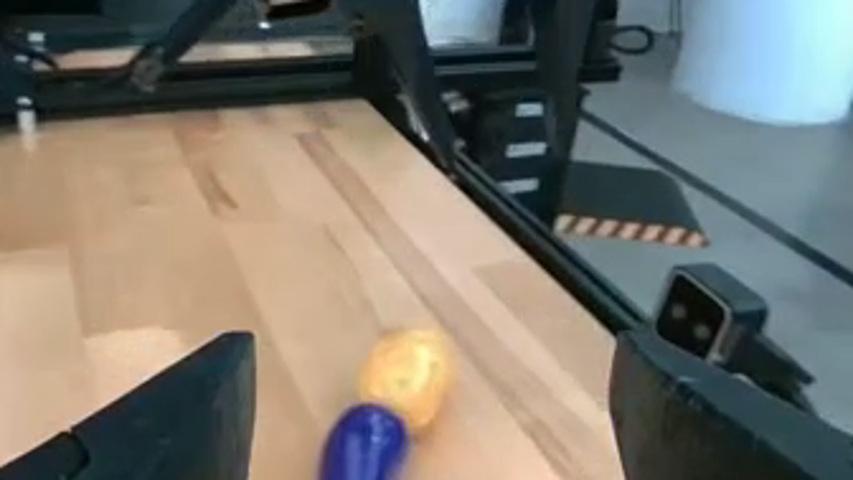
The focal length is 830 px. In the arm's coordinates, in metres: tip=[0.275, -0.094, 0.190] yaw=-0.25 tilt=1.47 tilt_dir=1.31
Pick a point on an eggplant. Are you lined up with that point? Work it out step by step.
Eggplant: at (366, 445)
Spot straight below the gripper: below the picture
Error right in the picture ≈ 0.004 m
Error up in the picture ≈ 0.173 m
Picture right, in the arm's axes = (cos(yaw), sin(yaw)) = (cos(-0.25), sin(-0.25)) = (0.969, -0.247)
Picture up, in the arm's axes = (-sin(yaw), cos(yaw)) = (0.247, 0.969)
Move = error right * picture right + error up * picture up = 0.004 * (0.969, -0.247) + 0.173 * (0.247, 0.969) = (0.047, 0.167) m
New position = tip + move = (0.275, -0.094) + (0.047, 0.167) = (0.322, 0.073) m
Length of the move = sqrt(0.047^2 + 0.167^2) = 0.173 m
Lined up (within 0.02 m)? 0.173 >= 0.02, so no
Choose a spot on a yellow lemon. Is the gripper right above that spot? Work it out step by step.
Yellow lemon: at (407, 374)
Spot straight below the gripper: below the picture
Error right in the picture ≈ 0.022 m
Error up in the picture ≈ 0.219 m
Picture right, in the arm's axes = (cos(yaw), sin(yaw)) = (cos(-0.25), sin(-0.25)) = (0.969, -0.247)
Picture up, in the arm's axes = (-sin(yaw), cos(yaw)) = (0.247, 0.969)
Move = error right * picture right + error up * picture up = 0.022 * (0.969, -0.247) + 0.219 * (0.247, 0.969) = (0.075, 0.207) m
New position = tip + move = (0.275, -0.094) + (0.075, 0.207) = (0.350, 0.113) m
Length of the move = sqrt(0.075^2 + 0.207^2) = 0.220 m
Lined up (within 0.02 m)? 0.220 >= 0.02, so no
